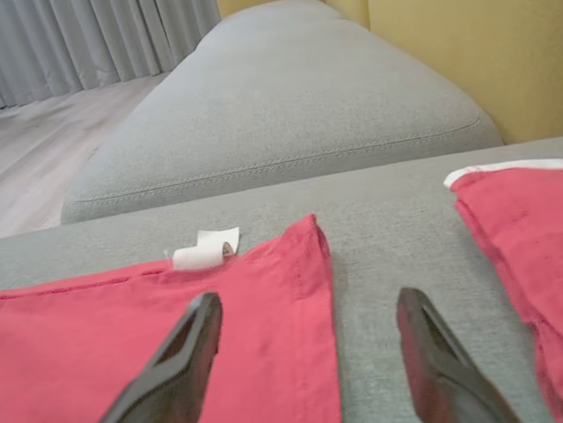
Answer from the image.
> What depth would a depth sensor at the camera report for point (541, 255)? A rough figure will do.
That's 0.15 meters.
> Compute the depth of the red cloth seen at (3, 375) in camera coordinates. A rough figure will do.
0.18 meters, roughly.
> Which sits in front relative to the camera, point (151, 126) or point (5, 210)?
Point (151, 126) is nearer the lens.
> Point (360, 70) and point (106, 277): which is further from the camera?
Point (360, 70) is further.
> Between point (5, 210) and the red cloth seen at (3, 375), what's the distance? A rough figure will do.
Approximately 1.60 meters.
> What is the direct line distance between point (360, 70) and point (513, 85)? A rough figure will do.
Straight line: 0.23 meters.
